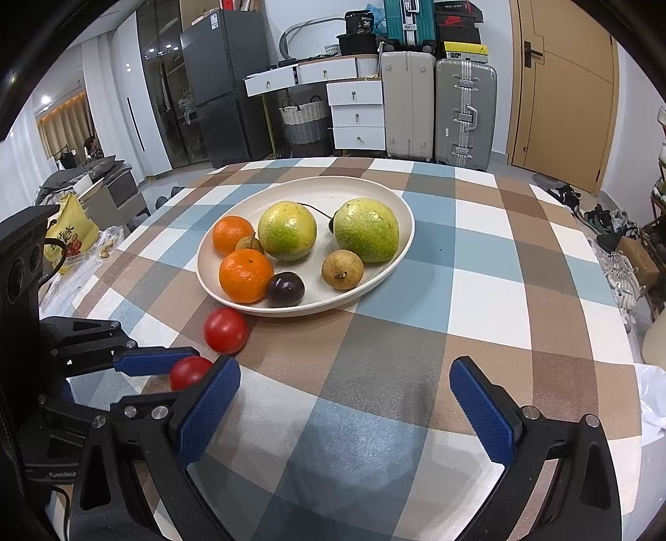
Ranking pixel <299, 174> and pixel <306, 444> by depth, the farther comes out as pixel <299, 174>.
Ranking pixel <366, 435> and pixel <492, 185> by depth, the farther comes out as pixel <492, 185>.
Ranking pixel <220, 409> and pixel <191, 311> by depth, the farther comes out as pixel <191, 311>.
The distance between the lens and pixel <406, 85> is 106.4cm.
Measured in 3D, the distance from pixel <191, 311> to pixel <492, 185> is 40.3cm.
